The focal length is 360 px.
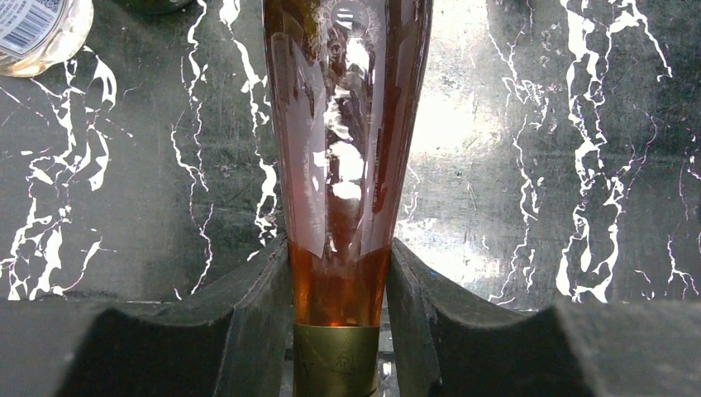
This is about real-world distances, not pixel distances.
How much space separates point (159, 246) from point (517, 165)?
0.234m

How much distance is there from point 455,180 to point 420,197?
0.081 feet

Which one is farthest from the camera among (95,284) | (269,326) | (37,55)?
(95,284)

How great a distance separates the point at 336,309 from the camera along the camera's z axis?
0.408 ft

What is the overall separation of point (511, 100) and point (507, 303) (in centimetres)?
13.1

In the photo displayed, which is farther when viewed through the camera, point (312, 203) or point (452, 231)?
point (452, 231)

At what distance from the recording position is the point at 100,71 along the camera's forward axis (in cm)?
21.6

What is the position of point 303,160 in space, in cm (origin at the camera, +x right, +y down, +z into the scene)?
(-1.4, -1.4, 12.1)

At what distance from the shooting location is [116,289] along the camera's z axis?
22.3 cm

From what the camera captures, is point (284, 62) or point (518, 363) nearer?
point (518, 363)

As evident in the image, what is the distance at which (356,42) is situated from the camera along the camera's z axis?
0.367 feet

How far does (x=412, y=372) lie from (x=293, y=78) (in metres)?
0.096

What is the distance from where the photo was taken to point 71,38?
201mm

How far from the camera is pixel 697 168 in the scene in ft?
0.768

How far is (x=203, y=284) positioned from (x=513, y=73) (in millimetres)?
238

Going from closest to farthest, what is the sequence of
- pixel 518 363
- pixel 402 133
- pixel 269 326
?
pixel 518 363, pixel 269 326, pixel 402 133

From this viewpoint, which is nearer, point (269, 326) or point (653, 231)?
point (269, 326)

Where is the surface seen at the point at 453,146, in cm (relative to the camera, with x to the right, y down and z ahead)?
(7.0, -3.5, 22.7)

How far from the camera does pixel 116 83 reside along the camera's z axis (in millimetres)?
216

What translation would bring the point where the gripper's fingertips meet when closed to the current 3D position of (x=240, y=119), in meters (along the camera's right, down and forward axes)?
(-0.062, -0.069, 0.071)

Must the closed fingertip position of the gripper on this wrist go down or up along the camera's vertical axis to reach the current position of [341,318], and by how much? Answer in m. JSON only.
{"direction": "down", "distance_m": 0.023}

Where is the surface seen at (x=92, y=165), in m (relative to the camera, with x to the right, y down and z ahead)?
(-0.155, -0.023, 0.218)

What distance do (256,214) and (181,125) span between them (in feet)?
0.235

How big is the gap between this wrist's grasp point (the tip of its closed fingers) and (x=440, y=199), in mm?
103

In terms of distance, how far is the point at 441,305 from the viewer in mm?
78

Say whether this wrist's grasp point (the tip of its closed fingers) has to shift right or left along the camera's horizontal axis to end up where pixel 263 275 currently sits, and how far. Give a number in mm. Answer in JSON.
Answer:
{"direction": "left", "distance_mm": 21}

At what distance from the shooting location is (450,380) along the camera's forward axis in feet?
0.206
